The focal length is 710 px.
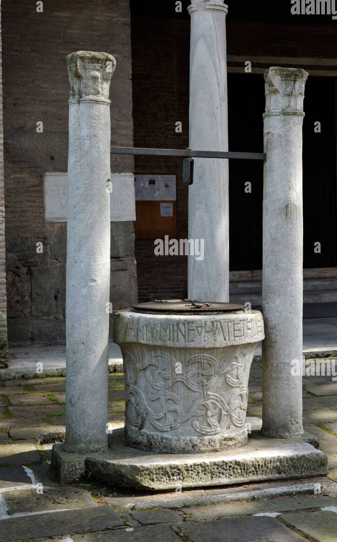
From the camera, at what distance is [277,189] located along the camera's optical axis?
4.00 meters

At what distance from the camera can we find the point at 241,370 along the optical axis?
384 cm

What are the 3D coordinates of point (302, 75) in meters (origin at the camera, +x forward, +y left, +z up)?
(4.01, -0.76, 1.11)

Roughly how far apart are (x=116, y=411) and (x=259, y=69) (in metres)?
7.50

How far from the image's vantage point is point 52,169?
309 inches

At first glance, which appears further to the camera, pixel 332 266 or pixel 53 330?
pixel 332 266

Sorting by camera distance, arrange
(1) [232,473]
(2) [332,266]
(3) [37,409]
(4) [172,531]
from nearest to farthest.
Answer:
(4) [172,531] → (1) [232,473] → (3) [37,409] → (2) [332,266]

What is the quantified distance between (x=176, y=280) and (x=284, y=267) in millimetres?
6683

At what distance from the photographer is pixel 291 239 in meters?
3.98

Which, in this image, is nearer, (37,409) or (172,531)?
(172,531)

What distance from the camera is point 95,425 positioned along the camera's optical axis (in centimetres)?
373

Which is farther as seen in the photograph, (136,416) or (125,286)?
(125,286)

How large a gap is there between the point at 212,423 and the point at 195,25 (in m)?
4.19

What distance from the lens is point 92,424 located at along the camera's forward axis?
12.2 feet

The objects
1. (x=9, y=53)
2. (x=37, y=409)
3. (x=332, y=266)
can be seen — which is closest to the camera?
(x=37, y=409)

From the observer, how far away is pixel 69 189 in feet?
12.3

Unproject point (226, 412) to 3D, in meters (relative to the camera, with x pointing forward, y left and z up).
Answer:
(3.77, -0.31, -0.75)

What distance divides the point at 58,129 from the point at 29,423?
3924 millimetres

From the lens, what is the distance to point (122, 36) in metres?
8.04

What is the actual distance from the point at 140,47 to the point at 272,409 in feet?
25.6

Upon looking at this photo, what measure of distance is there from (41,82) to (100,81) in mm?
4360

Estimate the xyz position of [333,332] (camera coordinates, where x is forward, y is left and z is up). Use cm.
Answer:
(822, -191, -71)

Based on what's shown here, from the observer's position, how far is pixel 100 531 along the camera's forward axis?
3.06 metres
